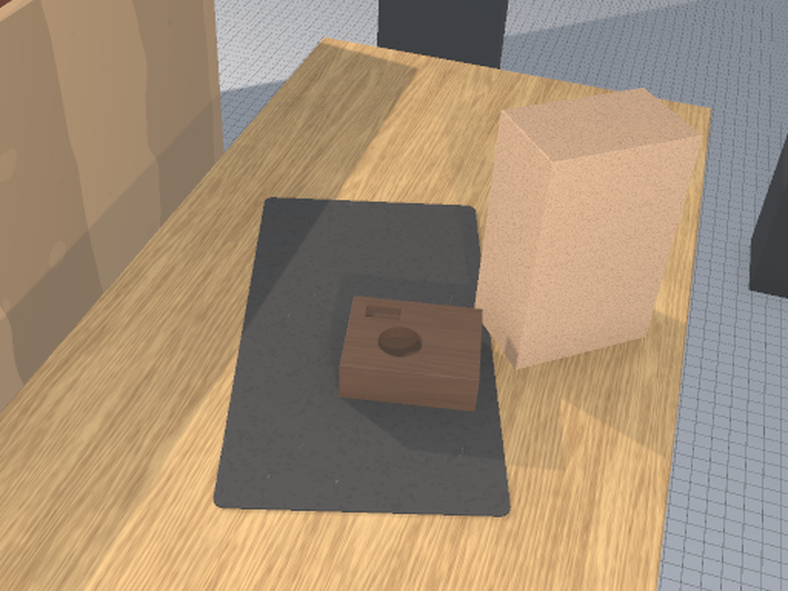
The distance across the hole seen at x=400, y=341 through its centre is 41 mm.
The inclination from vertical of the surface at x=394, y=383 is 0°.
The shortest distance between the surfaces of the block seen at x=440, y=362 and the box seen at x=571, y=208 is 14 mm.
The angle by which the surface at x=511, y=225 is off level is 90°.
